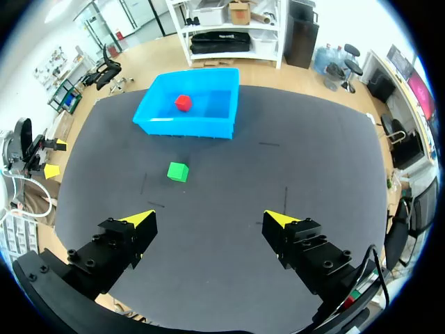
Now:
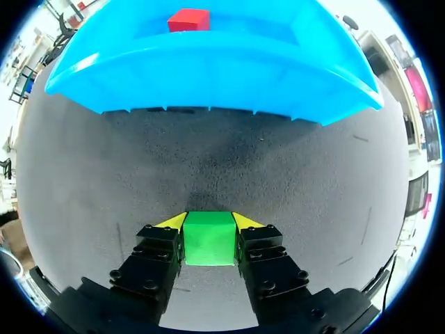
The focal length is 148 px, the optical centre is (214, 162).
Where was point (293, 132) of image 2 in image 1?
[214, 143]
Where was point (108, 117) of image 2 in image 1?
[152, 136]
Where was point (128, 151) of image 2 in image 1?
[158, 148]
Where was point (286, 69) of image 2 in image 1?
[192, 123]
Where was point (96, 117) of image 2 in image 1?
[147, 136]
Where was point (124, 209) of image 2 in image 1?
[151, 167]
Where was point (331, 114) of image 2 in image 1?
[224, 132]
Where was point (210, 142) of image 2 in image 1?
[184, 146]
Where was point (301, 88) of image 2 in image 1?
[201, 126]
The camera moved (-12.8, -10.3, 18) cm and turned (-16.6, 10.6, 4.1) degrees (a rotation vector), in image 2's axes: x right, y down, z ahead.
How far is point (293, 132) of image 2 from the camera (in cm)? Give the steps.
In image 1: (214, 143)
Lens distortion: too large to triangulate
Depth by eye: about 10.8 cm
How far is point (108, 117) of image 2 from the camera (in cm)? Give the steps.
In image 1: (152, 136)
Lens distortion: too large to triangulate
Depth by eye: about 10.8 cm
